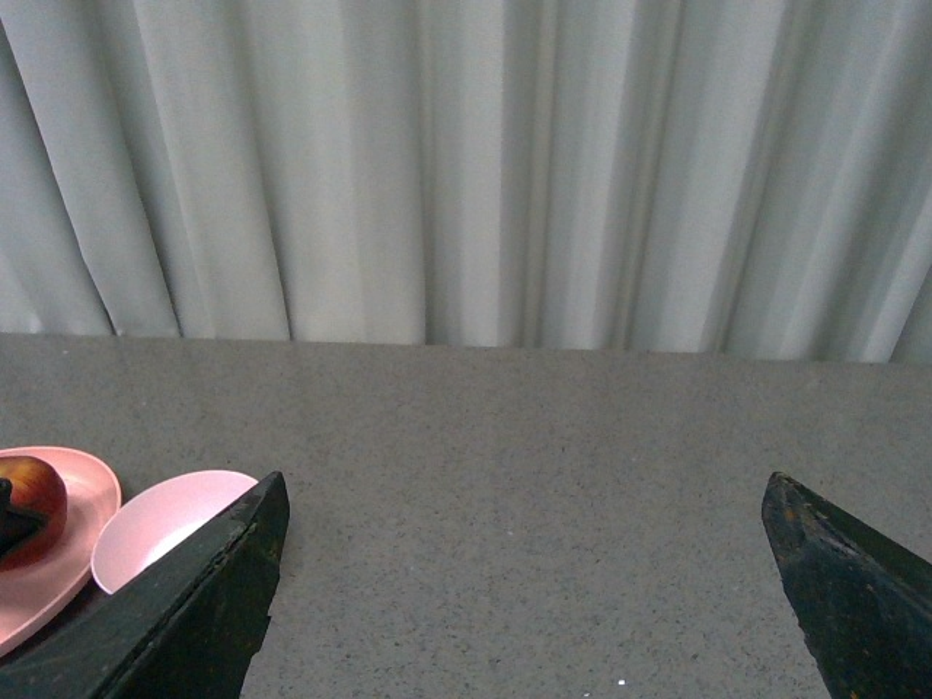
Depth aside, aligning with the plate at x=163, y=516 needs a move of 243 mm left and 260 mm down.
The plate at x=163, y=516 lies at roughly 445 mm from the camera.
